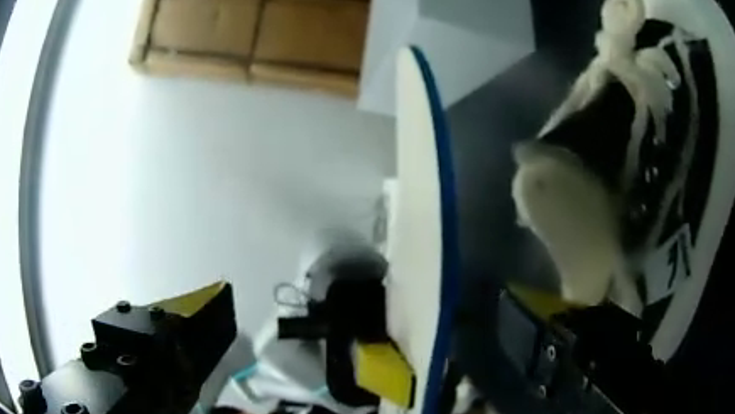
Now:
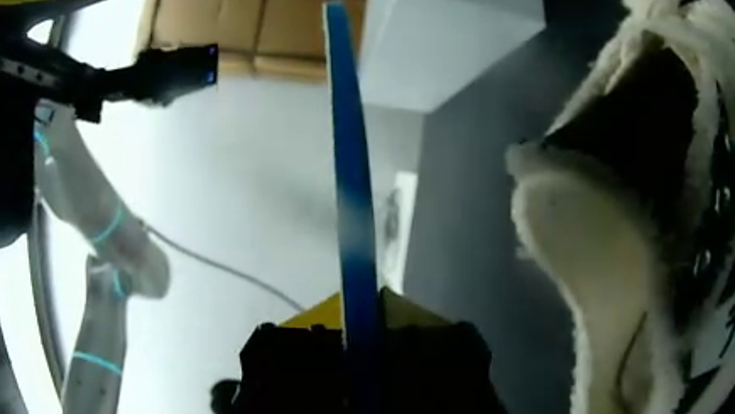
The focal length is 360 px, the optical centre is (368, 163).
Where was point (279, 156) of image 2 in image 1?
[272, 161]
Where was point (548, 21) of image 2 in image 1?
[537, 47]
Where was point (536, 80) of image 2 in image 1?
[525, 95]
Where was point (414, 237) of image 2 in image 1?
hidden
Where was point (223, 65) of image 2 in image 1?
[220, 70]
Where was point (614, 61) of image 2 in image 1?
[585, 88]
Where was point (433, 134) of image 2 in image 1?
hidden
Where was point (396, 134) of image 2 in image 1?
[385, 142]
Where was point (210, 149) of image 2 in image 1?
[204, 153]
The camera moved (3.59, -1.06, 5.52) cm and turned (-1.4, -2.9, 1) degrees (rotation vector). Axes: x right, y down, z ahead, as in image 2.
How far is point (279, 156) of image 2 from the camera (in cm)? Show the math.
Match in image 1: (272, 161)
Lens distortion: small
Corrected for the turn = (272, 161) rotated by (1.4, 2.9, -1) degrees = (291, 154)
Shift in x = 291 - 279 = 12 px
Pixels from centre = 291 - 368 = -77 px
Depth = (focal length * move right - pixels from centre * move ahead) / shift = (360 * 3.59 - (-77) * 5.52) / 12 = (1292.4 - (-425.04)) / 12 = 1717.44 / 12 = 143.1 cm
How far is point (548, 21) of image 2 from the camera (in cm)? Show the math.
Match in image 1: (537, 47)
Lens distortion: too large to triangulate
Depth: about 27.6 cm
